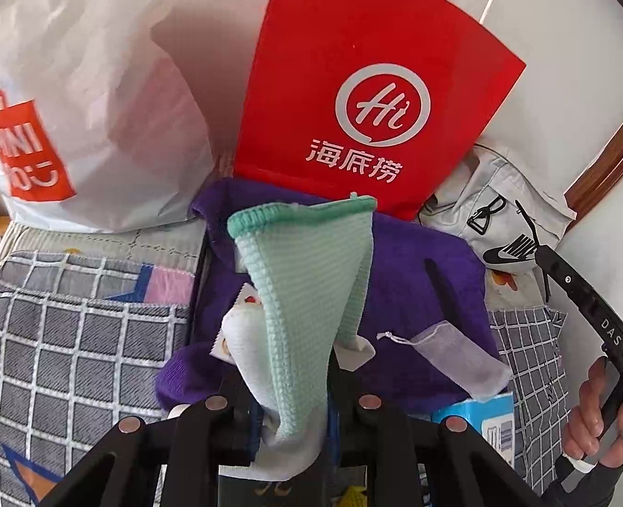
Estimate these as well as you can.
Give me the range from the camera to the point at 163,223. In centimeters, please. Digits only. 24.2
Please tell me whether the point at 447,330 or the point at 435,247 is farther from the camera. point at 435,247
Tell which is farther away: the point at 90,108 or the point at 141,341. point at 141,341
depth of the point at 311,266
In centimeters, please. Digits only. 7.4
